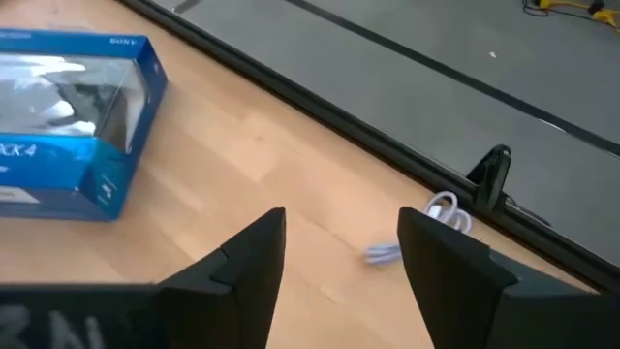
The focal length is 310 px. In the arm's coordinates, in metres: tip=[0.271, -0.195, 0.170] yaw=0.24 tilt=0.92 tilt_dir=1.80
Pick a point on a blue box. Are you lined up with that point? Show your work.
Blue box: pixel (82, 79)
Where the gripper would land if lowered straight down: (318, 311)
Error right in the picture ≈ -0.238 m
Error up in the picture ≈ 0.202 m
Picture right, in the arm's axes = (cos(yaw), sin(yaw)) = (cos(0.24), sin(0.24)) = (0.971, 0.238)
Picture up, in the arm's axes = (-sin(yaw), cos(yaw)) = (-0.238, 0.971)
Move = error right × picture right + error up × picture up = -0.238 × (0.971, 0.238) + 0.202 × (-0.238, 0.971) = (-0.279, 0.139) m
New position = tip + move = (0.271, -0.195) + (-0.279, 0.139) = (-0.008, -0.056) m
Distance to move = √((-0.279)² + 0.139²) = 0.312 m
Lined up (within 0.02 m)? 0.312 ≥ 0.02, so no
